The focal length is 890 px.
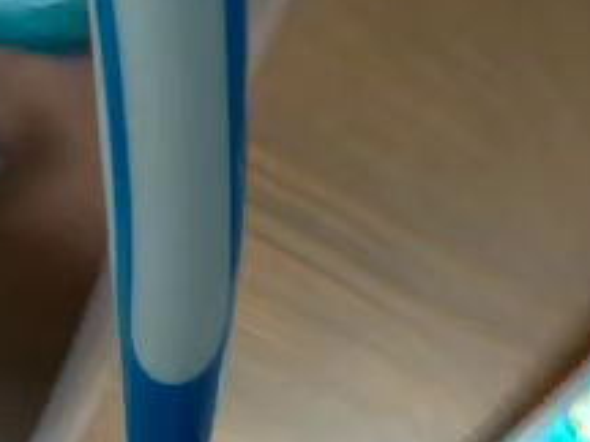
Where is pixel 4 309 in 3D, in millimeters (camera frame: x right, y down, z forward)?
(-103, 32, 302)

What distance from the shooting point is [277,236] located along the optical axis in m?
0.312

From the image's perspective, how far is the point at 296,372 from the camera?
0.320 m

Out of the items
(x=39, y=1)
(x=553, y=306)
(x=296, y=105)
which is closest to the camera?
(x=39, y=1)

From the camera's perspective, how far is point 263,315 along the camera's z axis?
316 mm

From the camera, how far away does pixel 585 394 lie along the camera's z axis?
31.7cm

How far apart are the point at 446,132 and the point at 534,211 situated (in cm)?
4.1

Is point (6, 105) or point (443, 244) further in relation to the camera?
point (443, 244)

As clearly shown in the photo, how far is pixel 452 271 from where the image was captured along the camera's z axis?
1.051 ft

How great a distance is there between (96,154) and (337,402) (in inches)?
4.82

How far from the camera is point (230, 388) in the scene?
31.9 centimetres

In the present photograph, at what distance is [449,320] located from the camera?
32.3 centimetres

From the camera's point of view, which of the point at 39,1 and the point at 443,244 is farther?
the point at 443,244

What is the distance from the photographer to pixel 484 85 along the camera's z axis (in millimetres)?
311

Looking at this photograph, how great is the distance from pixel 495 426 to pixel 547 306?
0.047 meters

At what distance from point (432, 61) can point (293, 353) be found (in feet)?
0.365

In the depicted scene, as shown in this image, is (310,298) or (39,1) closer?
(39,1)

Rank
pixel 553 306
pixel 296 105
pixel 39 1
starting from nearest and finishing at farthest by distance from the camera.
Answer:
pixel 39 1, pixel 296 105, pixel 553 306

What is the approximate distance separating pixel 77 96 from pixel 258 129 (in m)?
0.063

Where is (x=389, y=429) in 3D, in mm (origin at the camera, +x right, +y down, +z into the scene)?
(32, 74, 328)

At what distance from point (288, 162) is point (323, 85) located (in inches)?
1.12

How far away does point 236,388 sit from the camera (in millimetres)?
319

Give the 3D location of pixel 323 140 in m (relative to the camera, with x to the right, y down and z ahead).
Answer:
(0.009, -0.028, 0.308)
